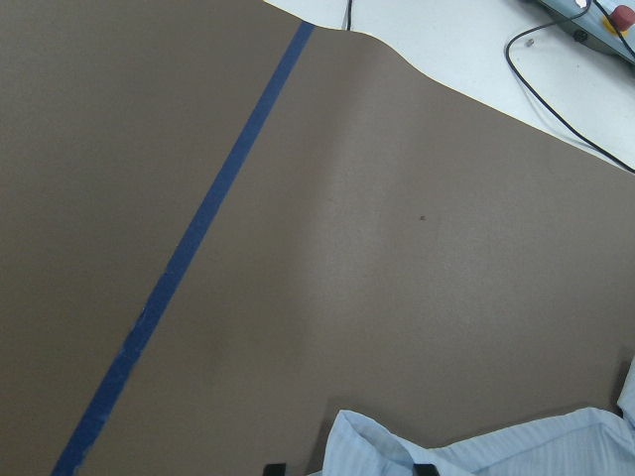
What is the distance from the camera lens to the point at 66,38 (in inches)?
11.12

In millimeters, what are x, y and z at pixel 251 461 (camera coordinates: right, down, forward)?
(-31, 103, 214)

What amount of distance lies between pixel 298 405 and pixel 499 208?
187 millimetres

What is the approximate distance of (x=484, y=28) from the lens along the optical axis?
1.813 feet

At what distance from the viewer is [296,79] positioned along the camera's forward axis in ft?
1.027

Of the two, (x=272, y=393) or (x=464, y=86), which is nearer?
(x=272, y=393)

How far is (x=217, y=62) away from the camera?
303mm

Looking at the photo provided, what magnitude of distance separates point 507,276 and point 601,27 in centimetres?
44.6

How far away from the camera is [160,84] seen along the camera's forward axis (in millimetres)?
286

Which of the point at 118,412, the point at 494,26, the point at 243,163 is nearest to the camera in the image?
the point at 118,412

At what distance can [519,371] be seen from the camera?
267 mm

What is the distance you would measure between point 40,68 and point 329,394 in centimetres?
24.9

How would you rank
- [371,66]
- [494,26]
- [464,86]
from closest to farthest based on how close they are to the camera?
1. [371,66]
2. [464,86]
3. [494,26]

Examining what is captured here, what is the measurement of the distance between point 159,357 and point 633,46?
646 millimetres

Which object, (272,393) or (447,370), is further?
(447,370)

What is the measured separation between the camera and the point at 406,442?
21.9cm

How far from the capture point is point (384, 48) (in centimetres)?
34.5

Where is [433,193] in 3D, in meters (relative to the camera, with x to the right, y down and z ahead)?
(0.075, -0.031, 0.303)

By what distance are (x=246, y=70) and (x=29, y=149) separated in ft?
0.453

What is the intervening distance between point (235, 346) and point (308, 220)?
84 mm

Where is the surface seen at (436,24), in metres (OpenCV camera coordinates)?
(0.137, -0.251, 0.534)

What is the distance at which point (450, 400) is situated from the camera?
0.250m

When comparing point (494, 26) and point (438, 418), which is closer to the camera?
point (438, 418)
